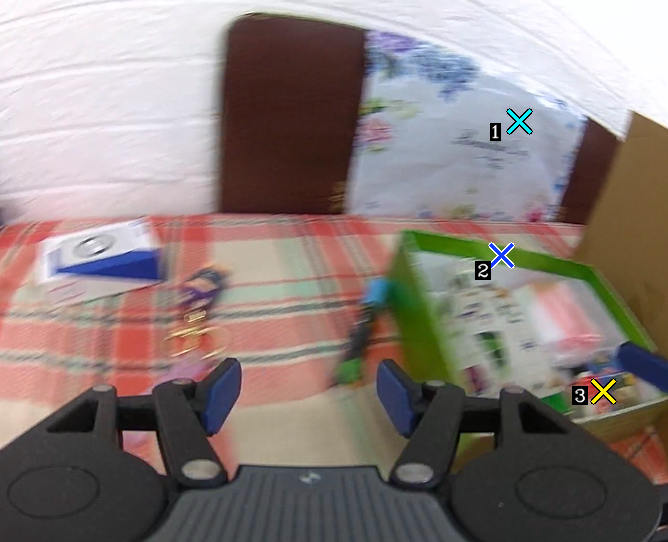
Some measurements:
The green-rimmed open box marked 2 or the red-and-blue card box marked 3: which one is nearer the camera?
the red-and-blue card box
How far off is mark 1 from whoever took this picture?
47.9 centimetres
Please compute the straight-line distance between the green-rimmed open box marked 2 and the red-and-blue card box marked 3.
17.3 centimetres
